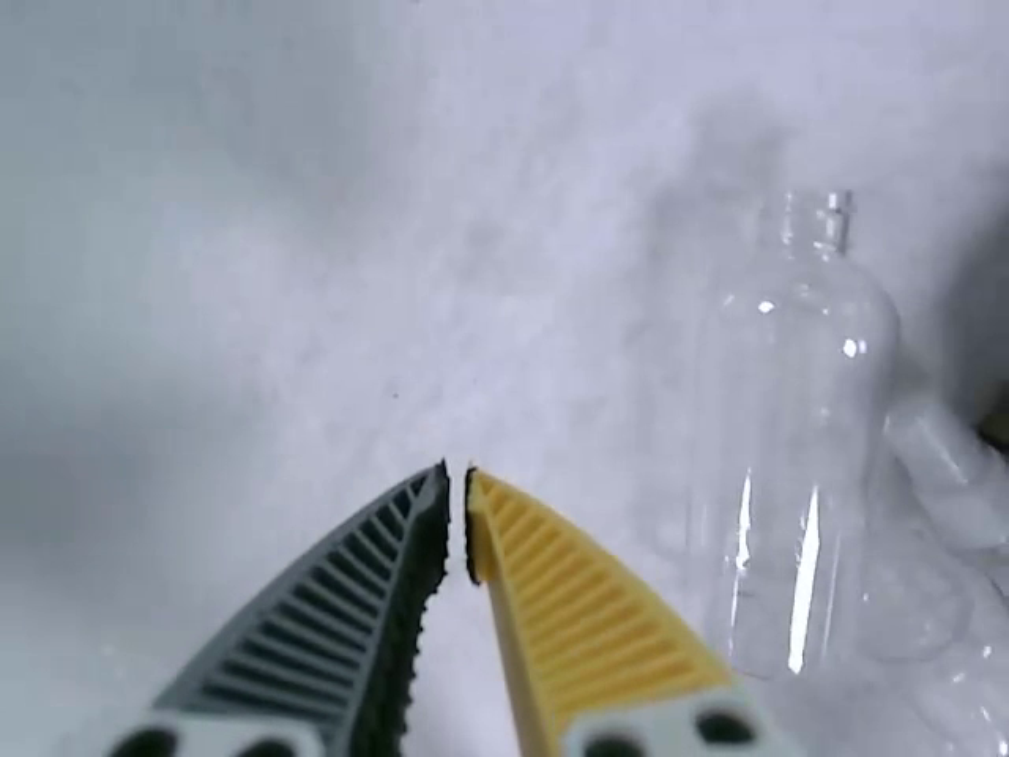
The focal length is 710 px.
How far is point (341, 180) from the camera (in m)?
0.162
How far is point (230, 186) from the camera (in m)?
0.162
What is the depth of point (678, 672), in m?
0.086
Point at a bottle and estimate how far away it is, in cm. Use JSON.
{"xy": [800, 331], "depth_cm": 17.7}
